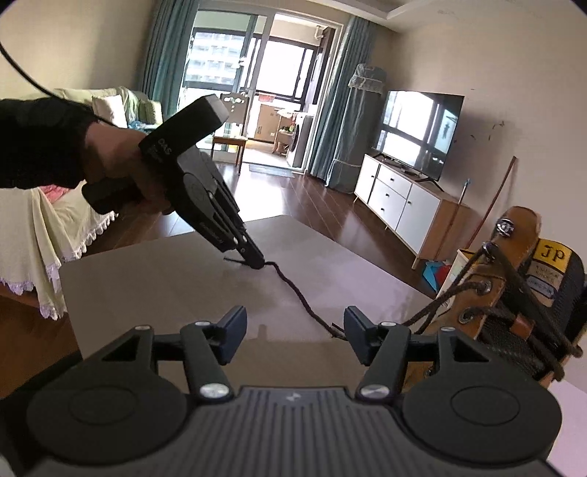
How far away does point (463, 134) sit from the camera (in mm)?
1900

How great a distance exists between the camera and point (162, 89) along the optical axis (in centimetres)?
319.7

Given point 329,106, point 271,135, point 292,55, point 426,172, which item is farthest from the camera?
point 271,135

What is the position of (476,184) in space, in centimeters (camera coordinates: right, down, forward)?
(144.8, -52.8, 178.7)

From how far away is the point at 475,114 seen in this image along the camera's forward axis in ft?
5.692

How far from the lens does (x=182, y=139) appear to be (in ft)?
0.741

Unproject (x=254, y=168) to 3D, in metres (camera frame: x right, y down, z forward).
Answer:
(-0.582, -1.185, 3.844)

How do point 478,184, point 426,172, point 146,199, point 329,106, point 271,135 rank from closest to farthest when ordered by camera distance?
point 146,199 → point 478,184 → point 426,172 → point 329,106 → point 271,135

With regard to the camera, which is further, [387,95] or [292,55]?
[292,55]

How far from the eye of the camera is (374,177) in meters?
2.787

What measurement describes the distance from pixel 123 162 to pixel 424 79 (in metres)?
3.248

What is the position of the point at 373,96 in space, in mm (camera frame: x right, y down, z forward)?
(1036, -2006, 3065)

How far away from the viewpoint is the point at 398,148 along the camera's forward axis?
2653 millimetres

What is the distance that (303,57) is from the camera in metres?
4.320

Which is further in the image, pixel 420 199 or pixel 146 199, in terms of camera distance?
pixel 420 199

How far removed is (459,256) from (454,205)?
1.552 ft

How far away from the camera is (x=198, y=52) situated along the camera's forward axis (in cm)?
325.5

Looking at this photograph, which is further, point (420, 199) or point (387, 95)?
point (387, 95)

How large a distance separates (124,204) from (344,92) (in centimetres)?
386.6

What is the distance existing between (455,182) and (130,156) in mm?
2424

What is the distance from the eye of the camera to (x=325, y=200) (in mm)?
3154

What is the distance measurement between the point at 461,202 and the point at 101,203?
2242 millimetres

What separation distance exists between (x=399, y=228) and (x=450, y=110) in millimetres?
1140
